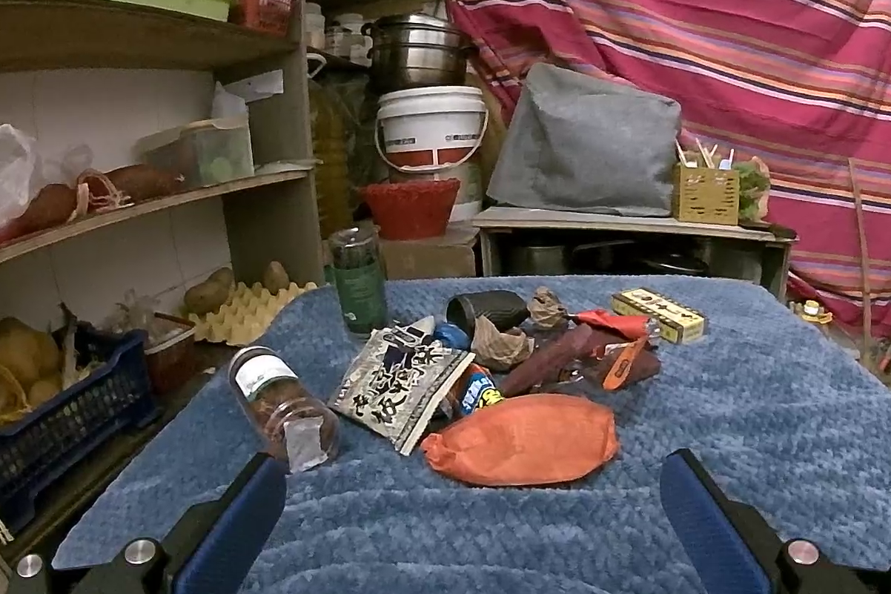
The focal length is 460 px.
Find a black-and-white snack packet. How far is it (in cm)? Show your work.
Position in the image: (400, 387)
Edge pixels: (367, 428), (433, 336)
Apparent size = sqrt((433 - 367)^2 + (428 - 336)^2) = 113 px
True size ≈ 9.2 cm
Distance = focal length * true size / apparent size = 460 * 9.2 / 113 = 37.5 cm
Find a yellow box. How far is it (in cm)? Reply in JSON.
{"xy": [660, 311], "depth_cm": 51.3}
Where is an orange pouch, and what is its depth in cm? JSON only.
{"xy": [522, 440], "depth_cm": 29.3}
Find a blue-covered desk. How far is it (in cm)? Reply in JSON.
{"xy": [471, 583], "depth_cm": 21.3}
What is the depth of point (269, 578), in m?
0.212
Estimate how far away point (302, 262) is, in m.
0.978
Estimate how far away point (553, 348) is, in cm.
38.3
